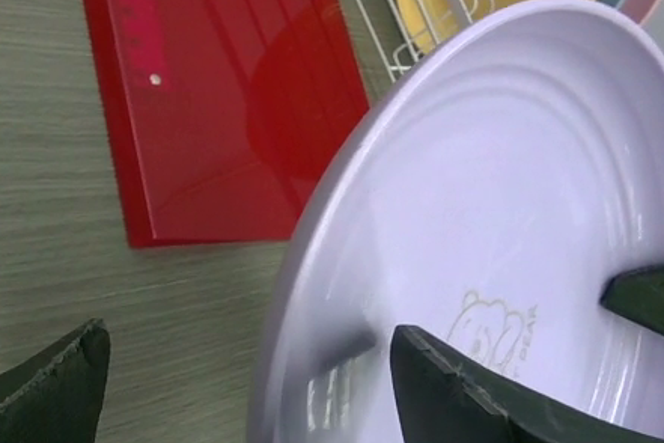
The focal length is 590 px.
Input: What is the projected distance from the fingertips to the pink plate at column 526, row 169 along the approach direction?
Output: 5.3 centimetres
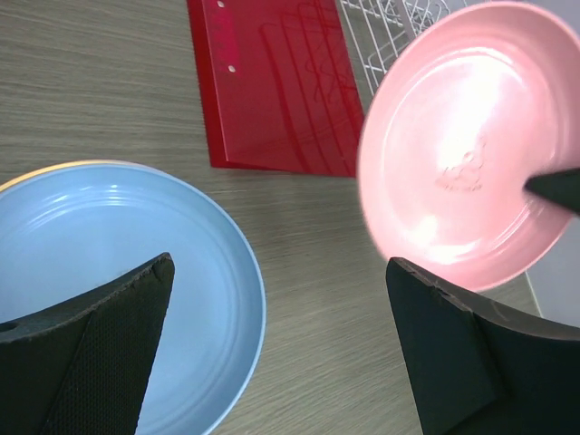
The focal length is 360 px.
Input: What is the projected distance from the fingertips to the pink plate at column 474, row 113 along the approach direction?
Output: 14.6 centimetres
